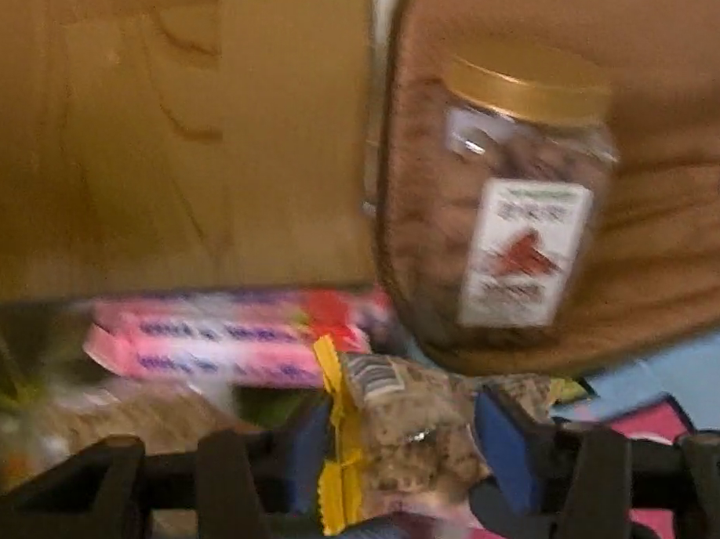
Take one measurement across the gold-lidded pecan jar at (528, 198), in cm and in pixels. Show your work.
True size ≈ 9.1 cm
Endpoints: (434, 186), (601, 208)
Apparent size = √((601 − 434)² + (208 − 186)²) = 168 px
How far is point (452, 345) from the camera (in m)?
0.35
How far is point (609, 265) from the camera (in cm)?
43.6
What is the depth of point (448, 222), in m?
0.31
